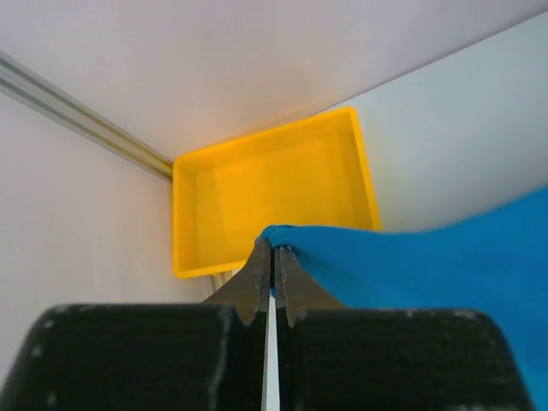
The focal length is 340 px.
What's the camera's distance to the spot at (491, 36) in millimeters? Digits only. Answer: 580
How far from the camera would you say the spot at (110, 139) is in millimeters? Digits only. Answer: 542
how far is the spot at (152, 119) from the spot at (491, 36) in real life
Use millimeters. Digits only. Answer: 598
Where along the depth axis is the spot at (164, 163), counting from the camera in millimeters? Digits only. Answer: 669
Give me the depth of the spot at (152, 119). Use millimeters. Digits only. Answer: 553
